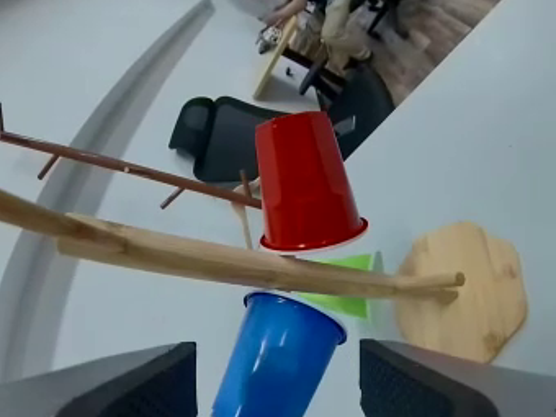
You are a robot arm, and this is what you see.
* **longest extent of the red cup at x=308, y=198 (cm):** 7.5
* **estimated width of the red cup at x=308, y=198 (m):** 0.048
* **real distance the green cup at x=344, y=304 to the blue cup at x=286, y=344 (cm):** 11.1
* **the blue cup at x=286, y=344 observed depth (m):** 0.113
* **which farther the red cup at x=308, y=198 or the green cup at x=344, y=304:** green cup
